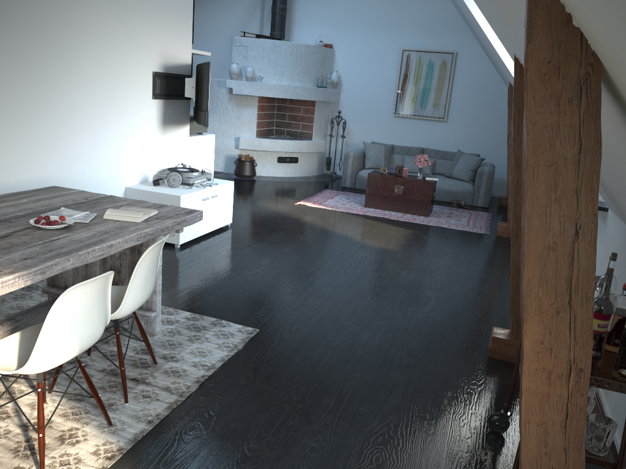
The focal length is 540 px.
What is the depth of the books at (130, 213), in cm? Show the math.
Opposite edges: (107, 209), (154, 214)
Real size: about 26.7 cm
Size in the image = sqrt((154 - 107)^2 + (214 - 209)^2) = 47 px
Distance from the camera = focal length * real size / size in the image = 540 * 26.7 / 47 = 306.8 cm
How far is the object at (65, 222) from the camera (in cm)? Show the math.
Opposite edges: (58, 223), (74, 222)
Real size: about 7.7 cm
Size in the image = sqrt((74 - 58)^2 + (223 - 222)^2) = 16 px
Distance from the camera = focal length * real size / size in the image = 540 * 7.7 / 16 = 259.9 cm
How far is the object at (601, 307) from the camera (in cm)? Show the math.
Opposite edges: (607, 267), (601, 354)
Real size: about 31.2 cm
Size in the image = sqrt((607 - 601)^2 + (354 - 267)^2) = 87 px
Distance from the camera = focal length * real size / size in the image = 540 * 31.2 / 87 = 193.7 cm
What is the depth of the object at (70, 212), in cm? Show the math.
Opposite edges: (45, 213), (90, 213)
Real size: about 24.2 cm
Size in the image = 90 - 45 = 45 px
Distance from the camera = focal length * real size / size in the image = 540 * 24.2 / 45 = 290.4 cm
